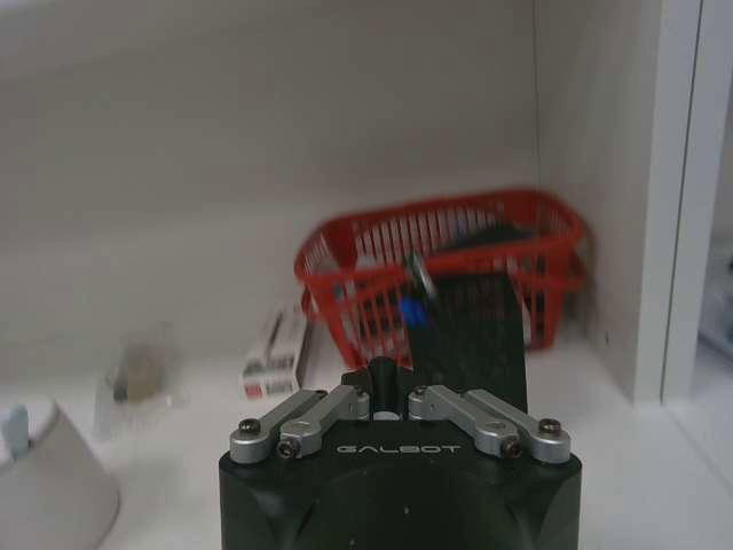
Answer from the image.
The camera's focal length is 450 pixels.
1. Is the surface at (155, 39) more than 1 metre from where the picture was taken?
no
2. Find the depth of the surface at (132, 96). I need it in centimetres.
48.7
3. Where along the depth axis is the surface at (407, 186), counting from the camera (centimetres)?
51.4
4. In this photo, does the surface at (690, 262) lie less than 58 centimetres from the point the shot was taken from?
yes
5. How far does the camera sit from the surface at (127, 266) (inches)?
23.1
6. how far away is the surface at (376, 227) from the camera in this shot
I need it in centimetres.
52.3
